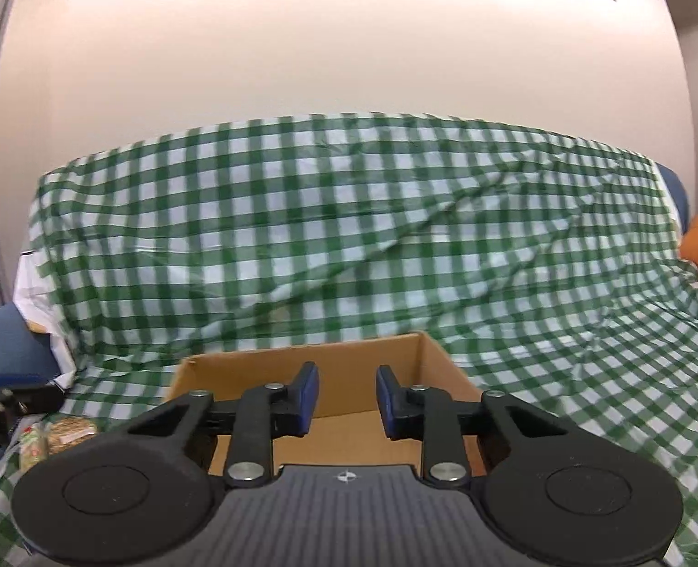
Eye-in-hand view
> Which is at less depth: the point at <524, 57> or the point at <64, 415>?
The point at <64, 415>
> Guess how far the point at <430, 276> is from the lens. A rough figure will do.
~62 cm
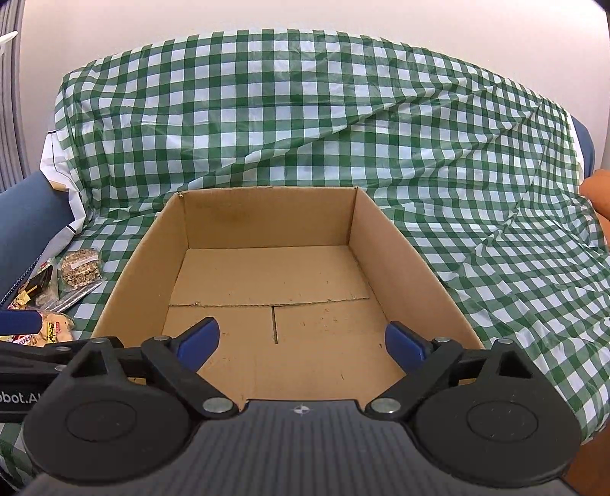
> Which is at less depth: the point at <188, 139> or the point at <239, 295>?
The point at <239, 295>
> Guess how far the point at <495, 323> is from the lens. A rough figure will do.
~36 cm
